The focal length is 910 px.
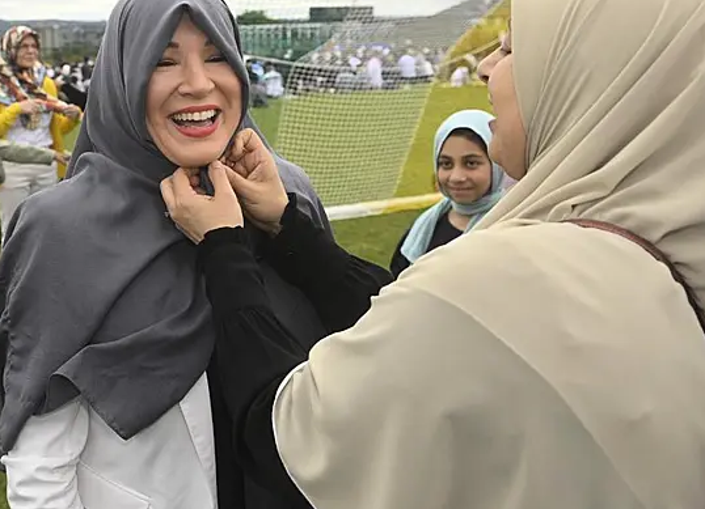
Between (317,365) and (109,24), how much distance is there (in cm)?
86

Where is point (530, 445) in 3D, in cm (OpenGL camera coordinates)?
(22, -24, -114)

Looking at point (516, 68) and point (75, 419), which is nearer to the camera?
point (516, 68)

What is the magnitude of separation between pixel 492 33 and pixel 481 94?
0.53 meters

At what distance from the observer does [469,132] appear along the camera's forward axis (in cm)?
367

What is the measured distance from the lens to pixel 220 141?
174 cm

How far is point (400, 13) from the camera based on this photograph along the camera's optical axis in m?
6.51

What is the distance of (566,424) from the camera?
3.70ft

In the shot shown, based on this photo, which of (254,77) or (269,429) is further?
(254,77)

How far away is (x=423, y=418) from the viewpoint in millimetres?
1161

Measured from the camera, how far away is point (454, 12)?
6805 millimetres

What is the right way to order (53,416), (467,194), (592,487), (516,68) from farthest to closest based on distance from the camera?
(467,194), (53,416), (516,68), (592,487)

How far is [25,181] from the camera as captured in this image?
597cm

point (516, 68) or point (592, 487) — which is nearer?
point (592, 487)

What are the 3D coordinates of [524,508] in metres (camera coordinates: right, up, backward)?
(0.22, -0.32, -1.16)

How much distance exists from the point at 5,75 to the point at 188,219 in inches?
196

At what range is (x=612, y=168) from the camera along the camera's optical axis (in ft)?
4.09

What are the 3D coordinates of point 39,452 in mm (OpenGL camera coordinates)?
(-559, -354, -1616)

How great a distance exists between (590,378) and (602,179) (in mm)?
285

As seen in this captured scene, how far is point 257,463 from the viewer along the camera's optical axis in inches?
57.5

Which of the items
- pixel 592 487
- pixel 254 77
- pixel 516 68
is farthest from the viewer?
pixel 254 77

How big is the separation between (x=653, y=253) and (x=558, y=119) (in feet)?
0.78

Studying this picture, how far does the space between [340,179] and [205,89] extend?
486 centimetres
